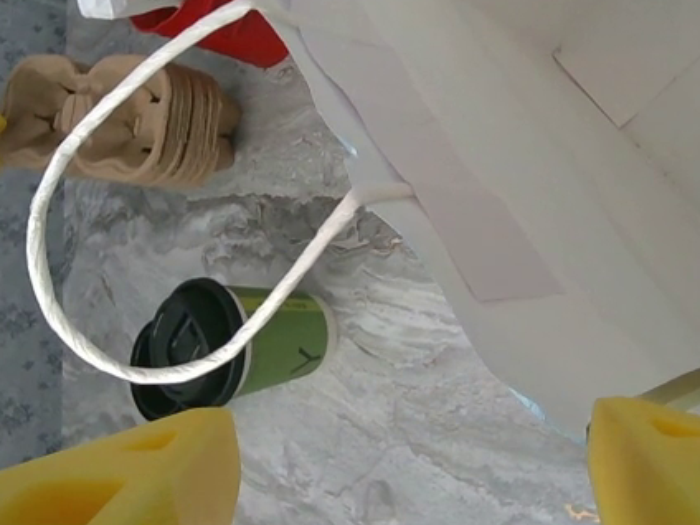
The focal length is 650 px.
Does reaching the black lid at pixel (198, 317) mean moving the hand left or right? left
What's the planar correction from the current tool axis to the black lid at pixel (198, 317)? left 132 millimeters; down 180 millimeters
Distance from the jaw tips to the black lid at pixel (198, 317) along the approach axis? 269 millimeters
